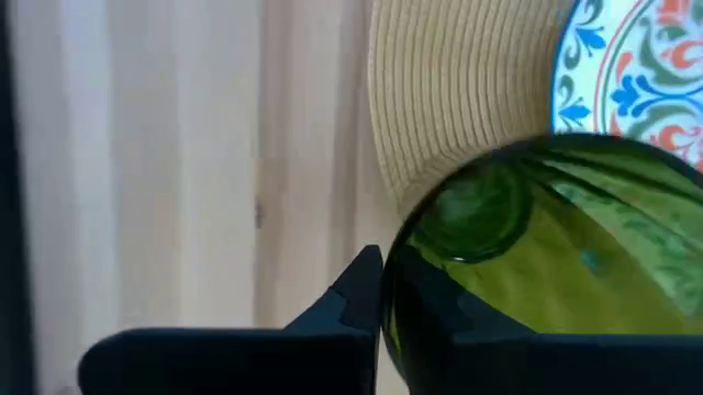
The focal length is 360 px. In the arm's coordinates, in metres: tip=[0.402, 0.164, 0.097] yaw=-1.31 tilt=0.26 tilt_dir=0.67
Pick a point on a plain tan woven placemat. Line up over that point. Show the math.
Plain tan woven placemat: pixel (462, 51)
Where the gripper would land: (391, 217)
Offset right in the picture ≈ 0.038 m
Offset up in the picture ≈ 0.088 m
Picture right, in the arm's axes = (cos(yaw), sin(yaw)) = (cos(-1.31), sin(-1.31)) = (0.258, -0.966)
Picture up, in the arm's axes = (-sin(yaw), cos(yaw)) = (0.966, 0.258)
Move = offset right × picture right + offset up × picture up = 0.038 × (0.258, -0.966) + 0.088 × (0.966, 0.258) = (0.095, -0.014) m
New position = tip + move = (0.402, 0.164) + (0.095, -0.014) = (0.497, 0.150) m
Length of the move = √(0.095² + (-0.014)²) = 0.096 m
Lined up to begin with (within 0.02 m)? 0.096 ≥ 0.02, so no
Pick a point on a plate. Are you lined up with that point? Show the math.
Plate: pixel (628, 67)
Where the gripper would land: (391, 217)
Offset right in the picture ≈ 0.120 m
Offset up in the picture ≈ 0.078 m
Picture right, in the arm's axes = (cos(yaw), sin(yaw)) = (cos(-1.31), sin(-1.31)) = (0.258, -0.966)
Picture up, in the arm's axes = (-sin(yaw), cos(yaw)) = (0.966, 0.258)
Move = offset right × picture right + offset up × picture up = 0.120 × (0.258, -0.966) + 0.078 × (0.966, 0.258) = (0.106, -0.096) m
New position = tip + move = (0.402, 0.164) + (0.106, -0.096) = (0.508, 0.068) m
Length of the move = √(0.106² + (-0.096)²) = 0.143 m
Lined up (within 0.02 m)? 0.143 ≥ 0.02, so no
